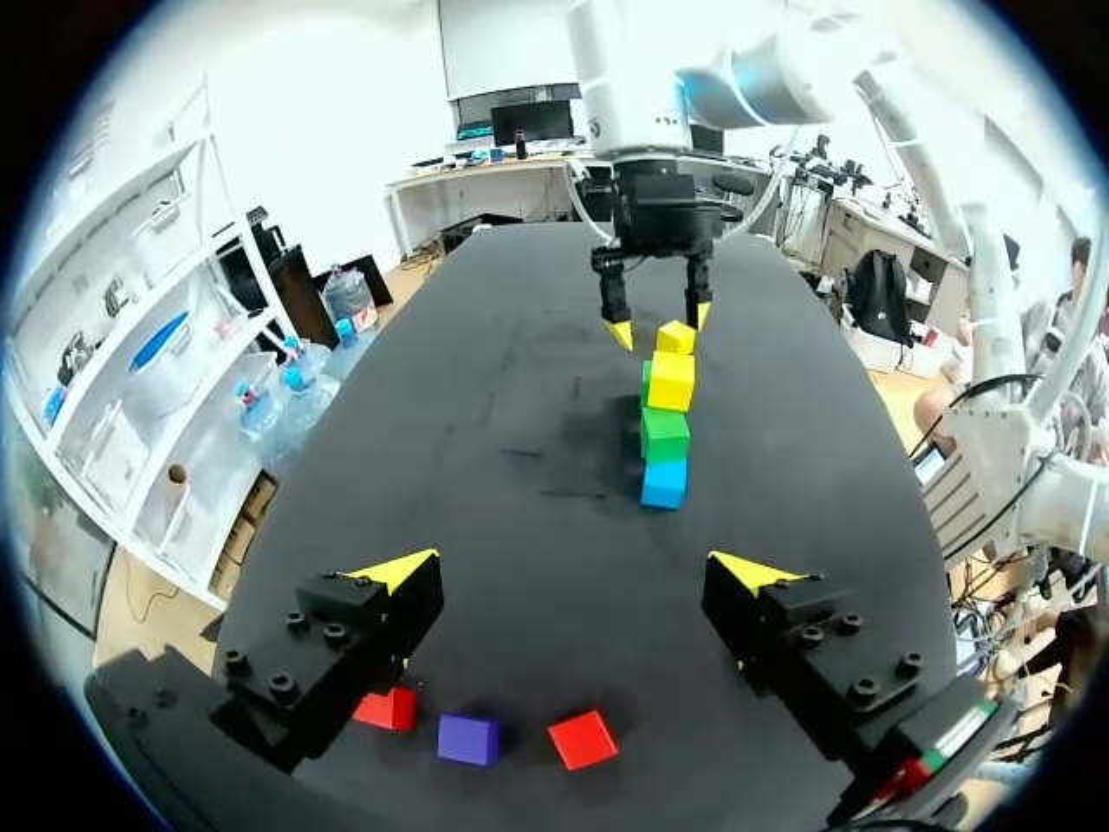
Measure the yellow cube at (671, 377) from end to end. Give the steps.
True span ~ 3.9 cm
Opposite edges: (668, 408), (675, 354)
Span in the image = sqrt((675 - 668)**2 + (408 - 354)**2) = 54 px
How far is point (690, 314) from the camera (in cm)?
38.7
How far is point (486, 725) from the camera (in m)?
0.150
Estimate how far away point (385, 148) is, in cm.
199.4
